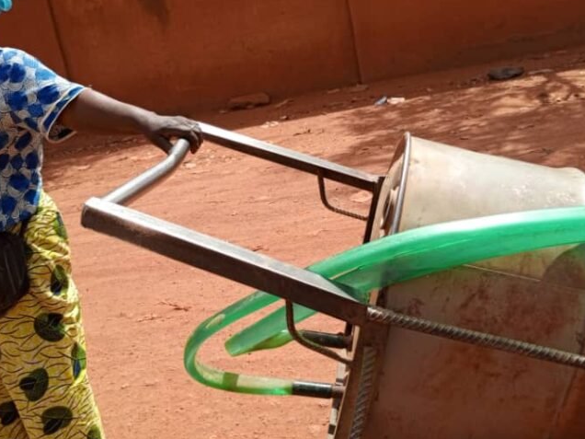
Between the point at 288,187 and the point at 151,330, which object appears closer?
the point at 151,330

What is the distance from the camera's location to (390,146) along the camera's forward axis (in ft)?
19.9

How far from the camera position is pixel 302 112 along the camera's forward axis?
8189 millimetres

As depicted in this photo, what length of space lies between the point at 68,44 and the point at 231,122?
2.27 metres

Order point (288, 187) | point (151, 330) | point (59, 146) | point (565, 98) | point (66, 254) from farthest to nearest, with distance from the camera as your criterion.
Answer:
1. point (59, 146)
2. point (565, 98)
3. point (288, 187)
4. point (151, 330)
5. point (66, 254)

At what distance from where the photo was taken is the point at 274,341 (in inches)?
74.8

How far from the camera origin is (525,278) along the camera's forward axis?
1418 mm

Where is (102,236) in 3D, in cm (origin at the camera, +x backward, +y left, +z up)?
(-506, 128, -12)

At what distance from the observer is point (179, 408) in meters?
3.02

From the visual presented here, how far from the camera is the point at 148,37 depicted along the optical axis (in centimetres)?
892

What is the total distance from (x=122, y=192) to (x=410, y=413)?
2.36ft

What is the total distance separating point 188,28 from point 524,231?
314 inches

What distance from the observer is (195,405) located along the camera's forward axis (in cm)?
302

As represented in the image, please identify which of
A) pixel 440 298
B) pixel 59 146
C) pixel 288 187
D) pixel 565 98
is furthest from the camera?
pixel 59 146

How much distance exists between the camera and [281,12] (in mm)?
8770

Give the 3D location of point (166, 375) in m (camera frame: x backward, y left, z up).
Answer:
(-3.26, 0.55, -0.68)

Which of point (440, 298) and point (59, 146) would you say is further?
point (59, 146)

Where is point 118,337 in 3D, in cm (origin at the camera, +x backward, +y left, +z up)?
(-365, 85, -58)

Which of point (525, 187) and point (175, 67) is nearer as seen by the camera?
point (525, 187)

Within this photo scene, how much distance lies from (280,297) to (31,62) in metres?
1.09

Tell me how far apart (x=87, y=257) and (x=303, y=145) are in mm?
2562

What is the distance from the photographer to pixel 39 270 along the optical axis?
2173 millimetres

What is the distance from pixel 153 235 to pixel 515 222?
2.12ft
